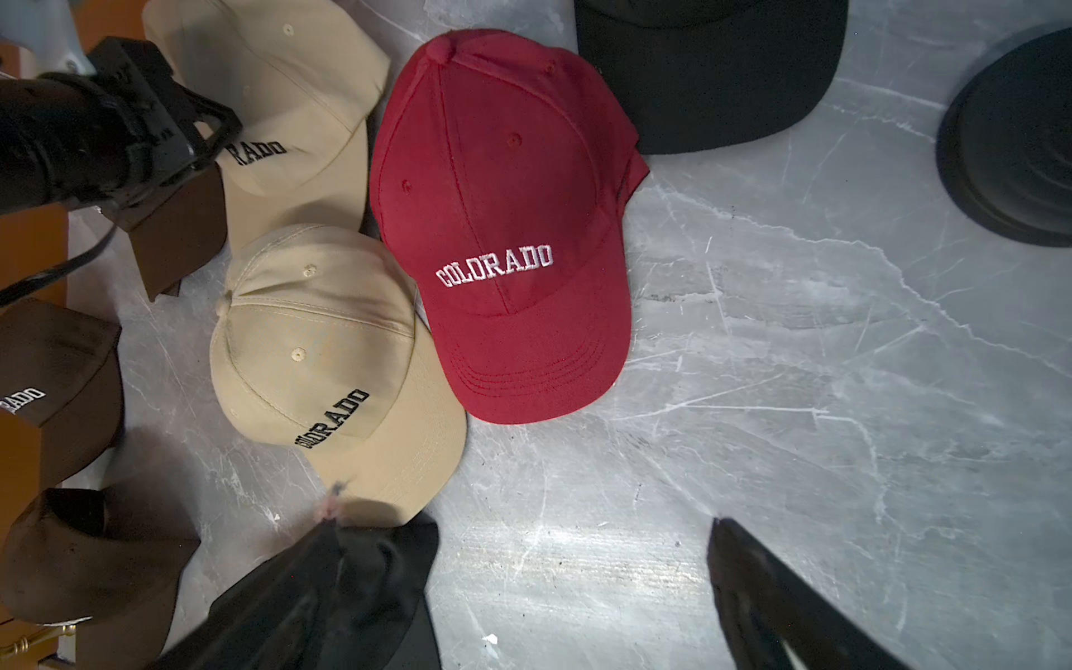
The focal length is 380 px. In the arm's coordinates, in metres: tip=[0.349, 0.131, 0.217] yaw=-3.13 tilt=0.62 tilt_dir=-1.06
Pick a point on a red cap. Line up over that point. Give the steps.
Red cap: at (508, 163)
Going straight down, the gripper lands at: (612, 418)
Offset right in the image ≈ -0.044 m
Offset up in the image ≈ 0.145 m
Image right, in the arm's axes = (cos(yaw), sin(yaw)) = (cos(-3.13), sin(-3.13)) = (-1.000, -0.012)
Image up, in the arm's axes = (-sin(yaw), cos(yaw)) = (0.012, -1.000)
Move = offset right × image right + offset up × image up = -0.044 × (-1.000, -0.012) + 0.145 × (0.012, -1.000) = (0.046, -0.144) m
Target = tip + move = (0.349, 0.131) + (0.046, -0.144) = (0.395, -0.013) m
Distance to move = √(0.046² + (-0.144)²) = 0.151 m
Already lined up (within 0.02 m)? 0.151 ≥ 0.02, so no
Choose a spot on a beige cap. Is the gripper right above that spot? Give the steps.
Beige cap: at (281, 59)
Going straight down, the gripper lands at: (612, 418)
Offset right in the image ≈ -0.258 m
Offset up in the image ≈ 0.272 m
Image right, in the arm's axes = (cos(yaw), sin(yaw)) = (cos(-3.13), sin(-3.13)) = (-1.000, -0.012)
Image up, in the arm's axes = (-sin(yaw), cos(yaw)) = (0.012, -1.000)
Move = offset right × image right + offset up × image up = -0.258 × (-1.000, -0.012) + 0.272 × (0.012, -1.000) = (0.261, -0.269) m
Target = tip + move = (0.349, 0.131) + (0.261, -0.269) = (0.610, -0.138) m
Distance to move = √(0.261² + (-0.269)²) = 0.375 m
Lined up (within 0.02 m)? 0.375 ≥ 0.02, so no
